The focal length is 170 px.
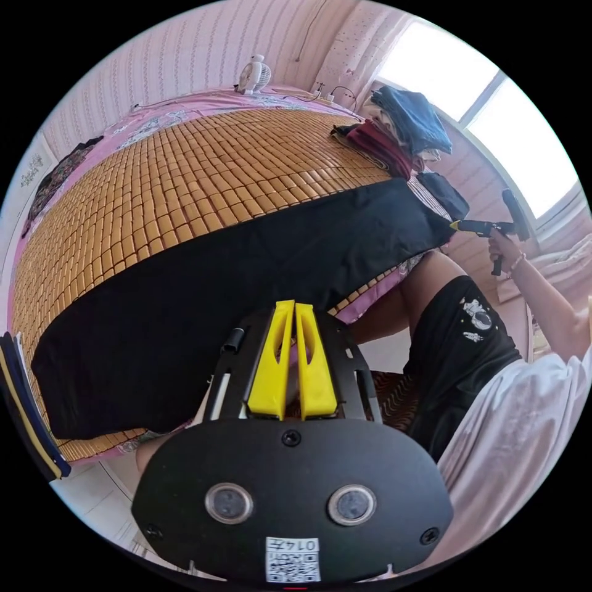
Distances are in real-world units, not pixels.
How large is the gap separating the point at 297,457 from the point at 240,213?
0.338m

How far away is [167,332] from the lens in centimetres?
19.5

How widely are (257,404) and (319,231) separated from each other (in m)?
0.296

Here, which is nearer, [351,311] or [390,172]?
[351,311]

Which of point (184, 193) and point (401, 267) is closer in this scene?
point (184, 193)

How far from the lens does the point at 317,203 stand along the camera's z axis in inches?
12.68

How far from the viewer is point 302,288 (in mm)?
256

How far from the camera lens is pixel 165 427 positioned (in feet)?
0.521

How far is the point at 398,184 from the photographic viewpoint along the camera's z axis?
0.436 m

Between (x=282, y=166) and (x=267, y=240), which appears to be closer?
(x=267, y=240)

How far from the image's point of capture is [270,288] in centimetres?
24.6

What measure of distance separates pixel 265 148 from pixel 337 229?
1.141 feet

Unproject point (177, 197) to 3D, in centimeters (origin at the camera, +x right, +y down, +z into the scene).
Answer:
(-24.7, -21.5, 26.7)

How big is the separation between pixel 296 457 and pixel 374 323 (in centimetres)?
60.3

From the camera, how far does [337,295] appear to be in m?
0.263

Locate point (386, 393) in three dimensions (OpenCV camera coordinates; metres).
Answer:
(0.226, 0.230, 0.371)

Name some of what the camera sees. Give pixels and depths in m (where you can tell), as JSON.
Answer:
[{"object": "bamboo mat", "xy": [185, 172], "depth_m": 0.290}, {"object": "black long pants", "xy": [246, 265], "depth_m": 0.249}, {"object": "small fan", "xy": [254, 74]}]

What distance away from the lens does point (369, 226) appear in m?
0.335
